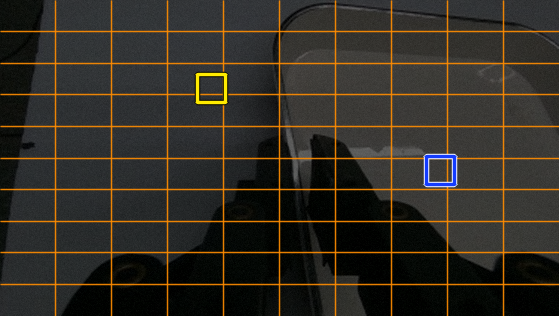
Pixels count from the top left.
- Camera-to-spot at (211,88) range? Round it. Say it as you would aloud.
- Twelve centimetres
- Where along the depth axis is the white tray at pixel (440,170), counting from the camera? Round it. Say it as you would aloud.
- Thirteen centimetres
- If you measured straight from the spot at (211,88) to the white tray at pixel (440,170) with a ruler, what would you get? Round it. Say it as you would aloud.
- Ten centimetres
